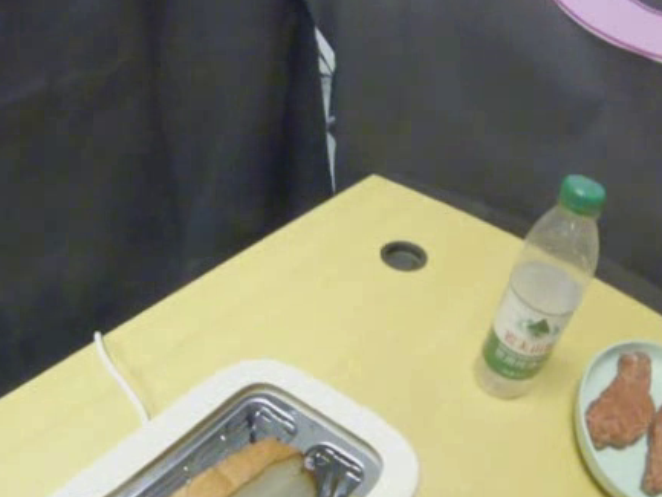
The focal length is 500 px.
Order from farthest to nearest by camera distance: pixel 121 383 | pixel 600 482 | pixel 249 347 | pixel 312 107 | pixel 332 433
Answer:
1. pixel 312 107
2. pixel 249 347
3. pixel 121 383
4. pixel 600 482
5. pixel 332 433

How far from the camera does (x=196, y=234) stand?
708mm

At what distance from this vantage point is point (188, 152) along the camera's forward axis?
25.18 inches

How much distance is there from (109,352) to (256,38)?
0.483 metres

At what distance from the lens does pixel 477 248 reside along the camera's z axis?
0.601 m

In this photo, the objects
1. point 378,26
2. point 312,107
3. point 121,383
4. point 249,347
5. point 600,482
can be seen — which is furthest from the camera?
point 312,107

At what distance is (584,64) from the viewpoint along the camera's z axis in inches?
18.56

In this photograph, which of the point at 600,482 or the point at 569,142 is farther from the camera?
the point at 569,142

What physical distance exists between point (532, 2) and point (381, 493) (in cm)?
55.6

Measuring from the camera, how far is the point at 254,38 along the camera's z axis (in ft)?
1.991

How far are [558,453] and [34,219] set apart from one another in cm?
61.7

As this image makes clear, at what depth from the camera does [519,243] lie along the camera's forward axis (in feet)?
2.012

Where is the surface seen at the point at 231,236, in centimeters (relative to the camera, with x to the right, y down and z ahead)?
(-14.9, -2.3, 75.0)

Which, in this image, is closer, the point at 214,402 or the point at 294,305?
the point at 214,402

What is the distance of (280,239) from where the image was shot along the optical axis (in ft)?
1.982

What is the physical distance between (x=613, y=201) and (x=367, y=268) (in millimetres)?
325

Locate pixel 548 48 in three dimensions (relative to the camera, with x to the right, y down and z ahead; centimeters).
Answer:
(25.6, -26.4, 48.9)

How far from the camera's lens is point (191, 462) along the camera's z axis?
20.2cm

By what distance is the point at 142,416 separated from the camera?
1.200ft

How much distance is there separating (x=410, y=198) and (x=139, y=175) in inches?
14.37

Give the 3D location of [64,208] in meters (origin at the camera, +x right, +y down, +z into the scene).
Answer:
(-0.315, -0.064, 0.542)

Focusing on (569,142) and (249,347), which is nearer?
(249,347)

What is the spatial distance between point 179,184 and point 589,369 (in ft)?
1.811
